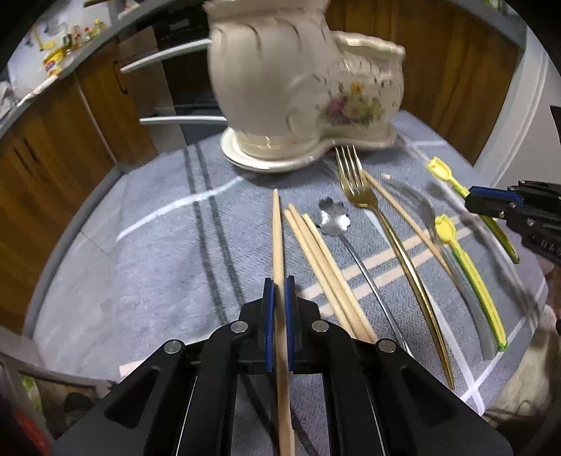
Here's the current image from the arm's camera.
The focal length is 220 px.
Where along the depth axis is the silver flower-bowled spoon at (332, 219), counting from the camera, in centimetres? around 15.5 cm
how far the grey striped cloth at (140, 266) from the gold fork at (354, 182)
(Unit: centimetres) around 18.9 cm
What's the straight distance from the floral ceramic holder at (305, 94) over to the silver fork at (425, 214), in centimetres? around 14.0 cm
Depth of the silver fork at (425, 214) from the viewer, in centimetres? around 16.0 cm
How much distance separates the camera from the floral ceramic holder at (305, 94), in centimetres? around 11.8 cm
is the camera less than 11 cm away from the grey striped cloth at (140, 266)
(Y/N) N
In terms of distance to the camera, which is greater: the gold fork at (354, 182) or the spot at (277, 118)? the gold fork at (354, 182)
